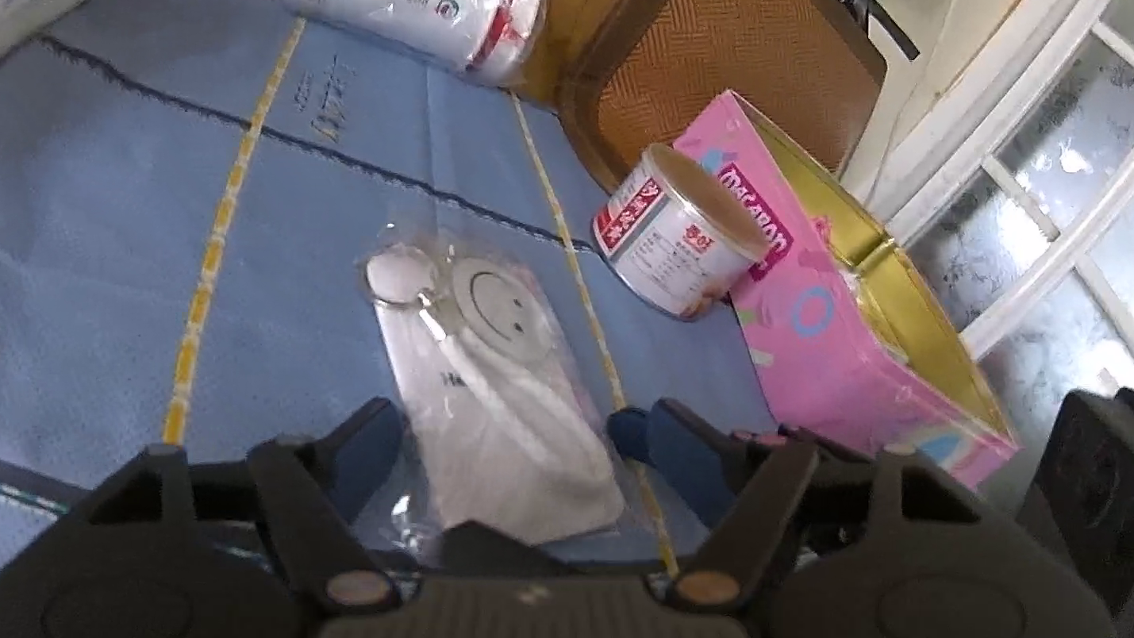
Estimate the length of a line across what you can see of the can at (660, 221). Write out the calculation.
Actual span ≈ 7.5 cm
Edges: (619, 185), (732, 285)
Span in the image = √((732 − 619)² + (285 − 185)²) = 151 px
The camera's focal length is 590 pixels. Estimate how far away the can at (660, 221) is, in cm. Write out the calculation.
Distance from the camera = focal length × actual span / span in the image = 590 × 7.5 / 151 = 29.3 cm
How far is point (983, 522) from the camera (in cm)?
6.2
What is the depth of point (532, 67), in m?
0.439
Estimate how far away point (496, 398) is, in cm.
17.0
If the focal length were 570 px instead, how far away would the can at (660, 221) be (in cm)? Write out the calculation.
Distance from the camera = focal length × actual span / span in the image = 570 × 7.5 / 151 = 28.3 cm
